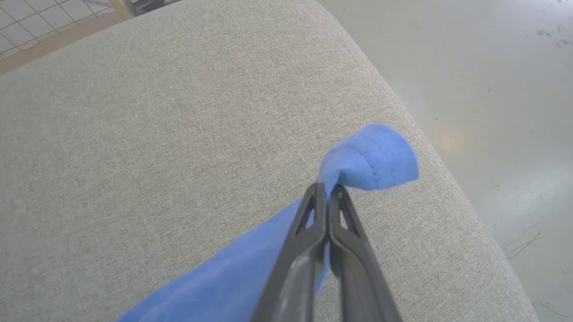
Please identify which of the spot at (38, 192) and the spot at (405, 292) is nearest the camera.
the spot at (405, 292)

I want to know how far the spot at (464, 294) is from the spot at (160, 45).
14.0 inches

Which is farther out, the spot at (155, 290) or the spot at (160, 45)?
the spot at (160, 45)

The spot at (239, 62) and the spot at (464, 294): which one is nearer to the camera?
the spot at (464, 294)

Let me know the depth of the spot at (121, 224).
8.7 inches

